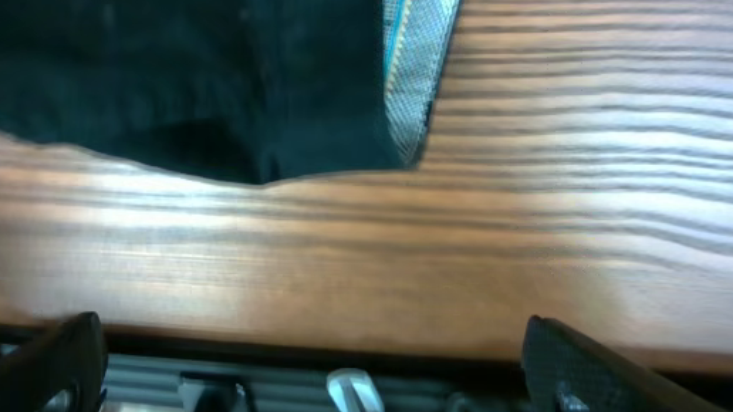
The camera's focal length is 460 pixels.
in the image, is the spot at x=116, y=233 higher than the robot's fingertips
Yes.
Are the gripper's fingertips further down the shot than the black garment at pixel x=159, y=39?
Yes.
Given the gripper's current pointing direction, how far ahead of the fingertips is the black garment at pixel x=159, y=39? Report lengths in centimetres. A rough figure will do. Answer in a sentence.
For the fingertips to be even with the black garment at pixel x=159, y=39, the arm must advance 12 centimetres.
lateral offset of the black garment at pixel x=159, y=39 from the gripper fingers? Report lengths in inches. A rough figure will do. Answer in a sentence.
I need to move sideways to line up with the black garment at pixel x=159, y=39, and the move is 3 inches to the left.
